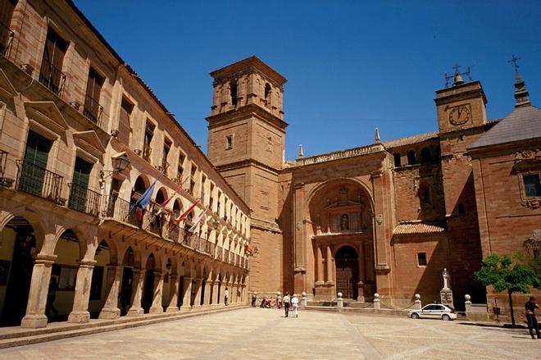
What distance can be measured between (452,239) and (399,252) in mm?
4040

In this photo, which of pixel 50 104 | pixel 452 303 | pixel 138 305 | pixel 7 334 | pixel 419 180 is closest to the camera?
pixel 7 334

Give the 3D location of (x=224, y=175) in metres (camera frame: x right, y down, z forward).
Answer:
(-4.59, -0.41, 39.69)

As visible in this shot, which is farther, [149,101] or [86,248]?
[149,101]

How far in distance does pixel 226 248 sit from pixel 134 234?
49.4 feet

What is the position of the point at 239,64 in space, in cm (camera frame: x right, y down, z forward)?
(-311, -1169, 4053)

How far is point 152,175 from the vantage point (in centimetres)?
1767

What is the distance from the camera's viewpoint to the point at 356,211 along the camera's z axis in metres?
36.4

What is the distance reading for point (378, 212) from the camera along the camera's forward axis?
3316 cm

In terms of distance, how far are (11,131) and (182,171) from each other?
38.8 ft

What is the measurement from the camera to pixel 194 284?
28.3 metres

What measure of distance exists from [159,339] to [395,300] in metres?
24.0

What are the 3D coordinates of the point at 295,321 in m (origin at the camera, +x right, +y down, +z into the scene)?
(1.31, 7.36, 20.92)

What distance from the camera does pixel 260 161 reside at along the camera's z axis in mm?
38844

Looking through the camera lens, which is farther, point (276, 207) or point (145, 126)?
point (276, 207)

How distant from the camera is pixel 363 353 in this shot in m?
10.1

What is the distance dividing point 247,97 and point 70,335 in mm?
31529

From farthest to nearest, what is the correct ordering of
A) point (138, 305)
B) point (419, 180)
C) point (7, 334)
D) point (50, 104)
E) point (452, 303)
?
point (419, 180) → point (452, 303) → point (138, 305) → point (50, 104) → point (7, 334)

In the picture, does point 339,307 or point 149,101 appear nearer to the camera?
point 149,101

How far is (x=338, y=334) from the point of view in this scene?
1489 cm

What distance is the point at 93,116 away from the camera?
13.5m

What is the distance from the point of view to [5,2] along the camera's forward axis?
9.87 m

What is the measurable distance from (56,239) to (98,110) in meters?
4.80
